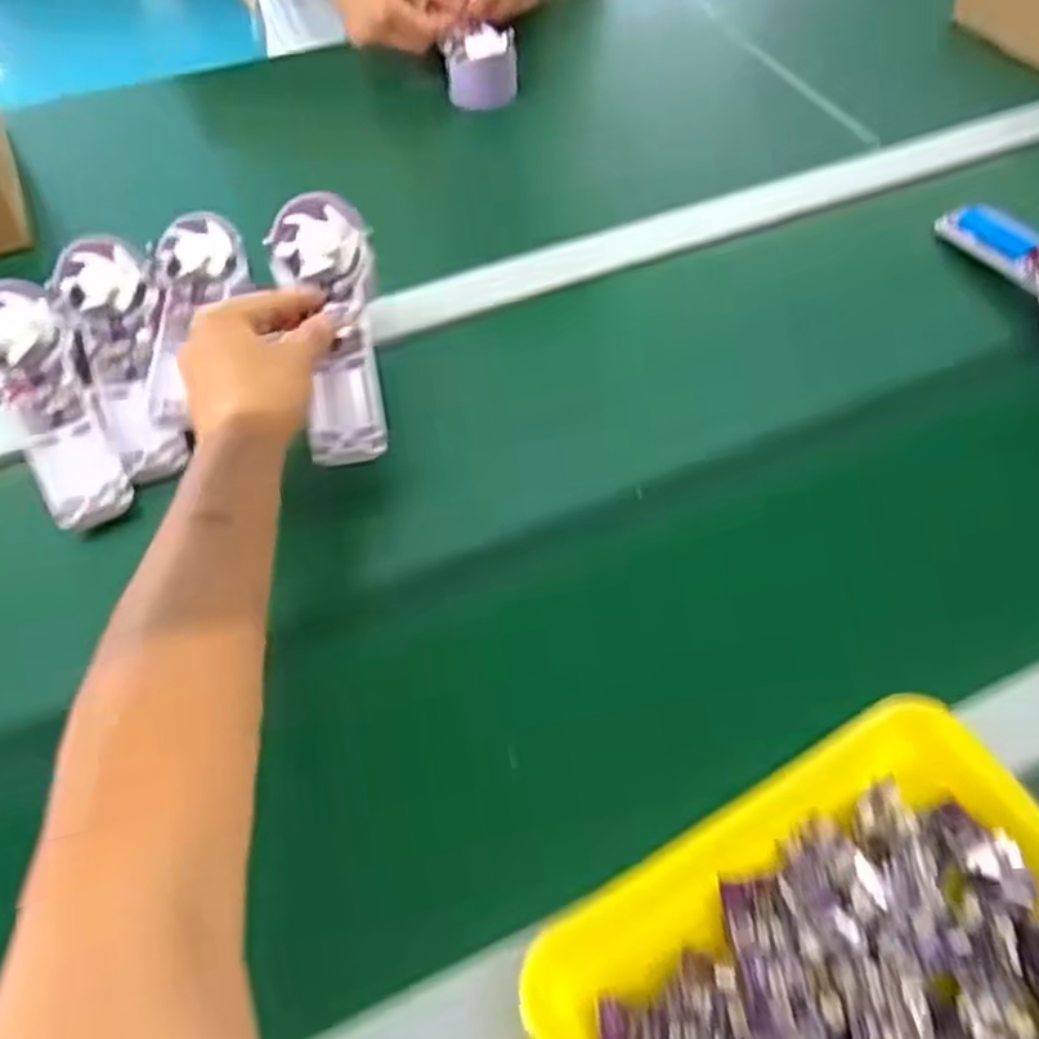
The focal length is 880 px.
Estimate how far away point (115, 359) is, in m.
0.579
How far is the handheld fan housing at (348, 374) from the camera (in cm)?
55.7
